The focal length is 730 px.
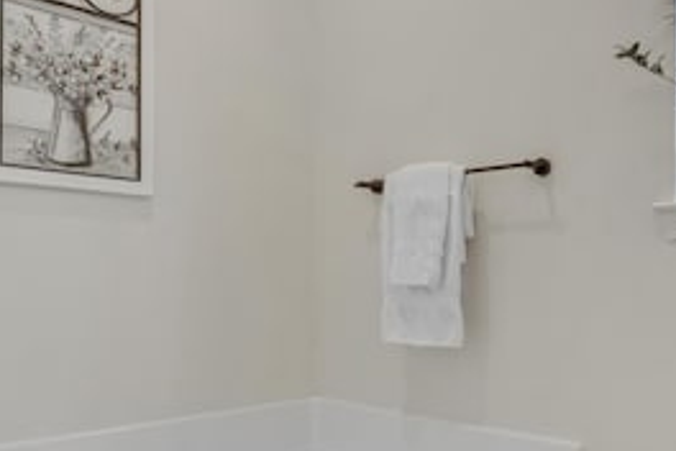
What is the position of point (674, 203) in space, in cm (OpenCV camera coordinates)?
(73, -5, 147)

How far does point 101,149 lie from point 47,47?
10.3 inches

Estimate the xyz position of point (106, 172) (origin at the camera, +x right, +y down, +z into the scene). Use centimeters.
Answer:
(-56, -13, 205)

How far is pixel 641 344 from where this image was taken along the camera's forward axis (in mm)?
1538

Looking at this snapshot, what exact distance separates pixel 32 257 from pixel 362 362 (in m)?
0.92

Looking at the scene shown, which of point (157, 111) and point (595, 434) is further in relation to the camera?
point (157, 111)

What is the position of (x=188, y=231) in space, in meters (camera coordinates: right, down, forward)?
(-0.40, 0.03, 2.20)

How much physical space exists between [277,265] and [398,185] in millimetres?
559

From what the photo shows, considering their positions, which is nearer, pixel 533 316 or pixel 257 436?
pixel 533 316

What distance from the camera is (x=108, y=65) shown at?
2.06m

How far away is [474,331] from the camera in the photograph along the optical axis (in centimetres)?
191

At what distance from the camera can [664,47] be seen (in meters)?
1.54

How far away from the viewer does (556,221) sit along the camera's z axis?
1735mm

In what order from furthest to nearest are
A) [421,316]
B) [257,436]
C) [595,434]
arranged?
[257,436]
[421,316]
[595,434]

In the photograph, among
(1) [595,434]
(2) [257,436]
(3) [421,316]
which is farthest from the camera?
(2) [257,436]

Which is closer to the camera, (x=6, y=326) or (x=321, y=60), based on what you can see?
(x=6, y=326)

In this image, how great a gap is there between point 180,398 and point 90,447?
0.26 m

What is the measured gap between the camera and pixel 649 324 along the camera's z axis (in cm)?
153

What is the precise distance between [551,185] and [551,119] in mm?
165

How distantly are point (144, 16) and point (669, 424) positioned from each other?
1.68 m

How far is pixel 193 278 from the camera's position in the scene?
2.20 m

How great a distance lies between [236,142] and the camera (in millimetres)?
2306

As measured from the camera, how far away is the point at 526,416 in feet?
5.81
